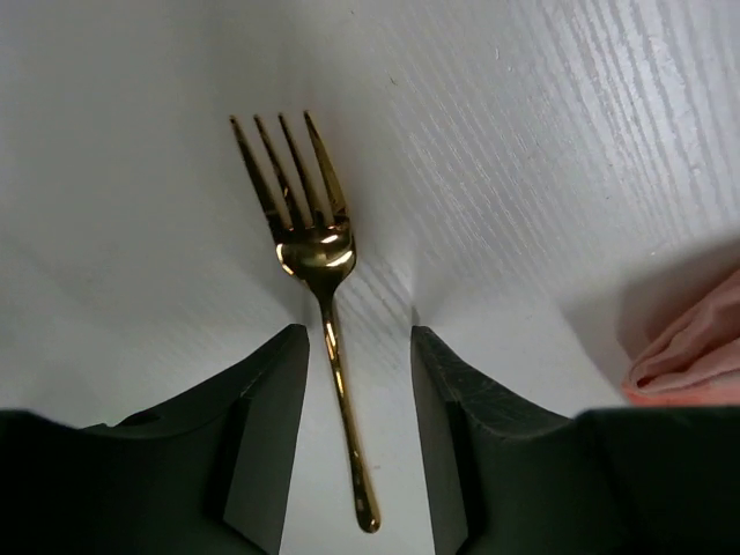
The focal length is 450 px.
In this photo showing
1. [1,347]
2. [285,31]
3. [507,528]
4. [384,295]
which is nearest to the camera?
[507,528]

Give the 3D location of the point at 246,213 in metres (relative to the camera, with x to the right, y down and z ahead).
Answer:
(-0.037, -0.020, 0.131)

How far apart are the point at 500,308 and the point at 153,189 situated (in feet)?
0.364

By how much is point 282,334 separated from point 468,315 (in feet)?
0.199

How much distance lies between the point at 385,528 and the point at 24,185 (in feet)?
0.708

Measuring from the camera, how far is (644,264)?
13.5 cm

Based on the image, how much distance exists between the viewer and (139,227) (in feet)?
0.444

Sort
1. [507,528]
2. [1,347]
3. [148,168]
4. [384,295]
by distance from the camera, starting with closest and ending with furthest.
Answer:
[507,528], [148,168], [384,295], [1,347]

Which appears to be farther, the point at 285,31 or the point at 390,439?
the point at 390,439

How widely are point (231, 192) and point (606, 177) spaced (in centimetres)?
10.2

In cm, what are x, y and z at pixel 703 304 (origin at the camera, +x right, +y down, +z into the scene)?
(9.3, 0.6, 12.6)

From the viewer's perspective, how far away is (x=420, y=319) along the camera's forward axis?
0.151 metres

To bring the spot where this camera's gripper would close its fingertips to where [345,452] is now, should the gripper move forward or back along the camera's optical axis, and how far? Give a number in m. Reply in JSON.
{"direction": "forward", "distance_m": 0.047}

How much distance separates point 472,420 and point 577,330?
0.318 ft

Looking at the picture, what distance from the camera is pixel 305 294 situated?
14.7cm

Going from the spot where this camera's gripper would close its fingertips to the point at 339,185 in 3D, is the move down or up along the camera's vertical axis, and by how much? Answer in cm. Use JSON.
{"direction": "up", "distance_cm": 4.3}

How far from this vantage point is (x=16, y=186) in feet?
0.424

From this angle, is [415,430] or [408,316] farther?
[415,430]

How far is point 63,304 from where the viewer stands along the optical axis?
154 mm

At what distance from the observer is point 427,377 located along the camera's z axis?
10.1cm

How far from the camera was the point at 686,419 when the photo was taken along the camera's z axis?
0.033m

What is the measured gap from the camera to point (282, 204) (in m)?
0.127

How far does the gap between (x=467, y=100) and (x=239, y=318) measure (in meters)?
0.099

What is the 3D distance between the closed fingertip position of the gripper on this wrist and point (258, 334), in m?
0.035

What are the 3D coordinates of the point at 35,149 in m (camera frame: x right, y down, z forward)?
(-0.093, -0.037, 0.123)

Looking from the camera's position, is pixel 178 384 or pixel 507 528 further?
pixel 178 384

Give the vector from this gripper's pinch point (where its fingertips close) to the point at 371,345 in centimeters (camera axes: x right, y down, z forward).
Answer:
(0.5, 0.5, 0.9)
